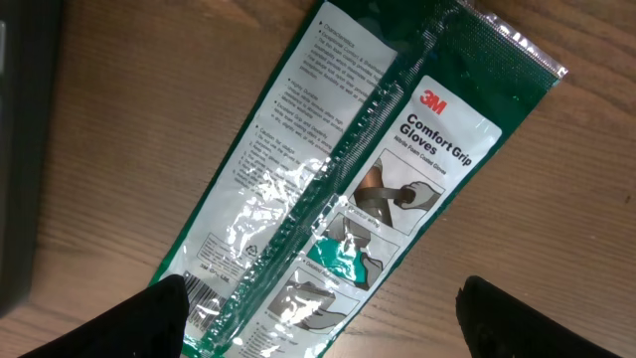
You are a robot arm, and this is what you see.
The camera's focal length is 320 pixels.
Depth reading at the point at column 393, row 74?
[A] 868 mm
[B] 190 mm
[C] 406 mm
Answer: [B]
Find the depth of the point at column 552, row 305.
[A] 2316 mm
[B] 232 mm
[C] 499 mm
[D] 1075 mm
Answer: [B]
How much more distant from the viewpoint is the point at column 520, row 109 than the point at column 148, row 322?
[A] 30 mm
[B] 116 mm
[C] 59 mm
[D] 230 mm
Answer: [B]
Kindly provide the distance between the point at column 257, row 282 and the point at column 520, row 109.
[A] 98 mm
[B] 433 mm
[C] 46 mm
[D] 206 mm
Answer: [D]
